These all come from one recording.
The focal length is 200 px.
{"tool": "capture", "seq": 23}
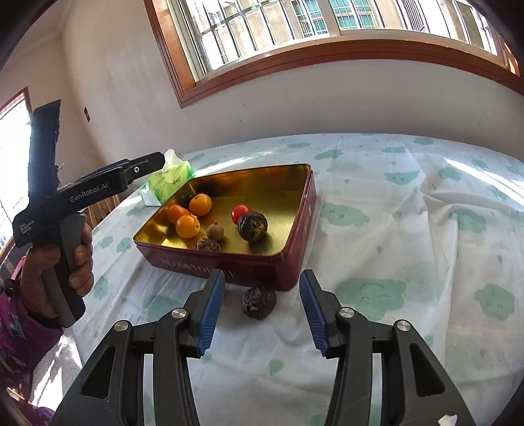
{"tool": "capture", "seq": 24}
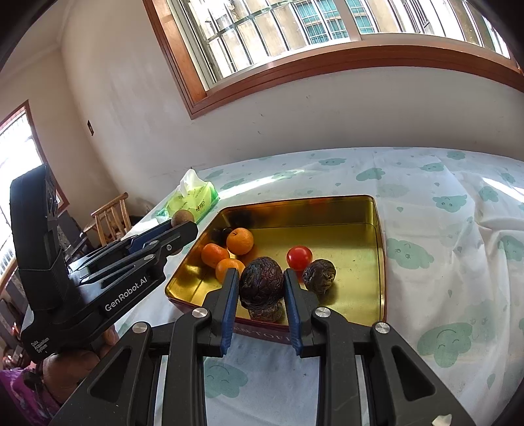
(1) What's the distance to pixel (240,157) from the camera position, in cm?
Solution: 85.2 cm
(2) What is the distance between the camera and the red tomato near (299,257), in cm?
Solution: 22.6 cm
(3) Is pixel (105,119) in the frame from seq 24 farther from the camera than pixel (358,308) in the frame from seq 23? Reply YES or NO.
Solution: YES
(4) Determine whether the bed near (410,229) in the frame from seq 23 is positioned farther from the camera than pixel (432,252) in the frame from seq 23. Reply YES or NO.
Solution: YES
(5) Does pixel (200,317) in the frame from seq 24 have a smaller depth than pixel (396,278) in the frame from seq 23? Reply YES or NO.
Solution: YES
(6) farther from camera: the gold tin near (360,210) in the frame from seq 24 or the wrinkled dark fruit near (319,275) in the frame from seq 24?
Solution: the gold tin
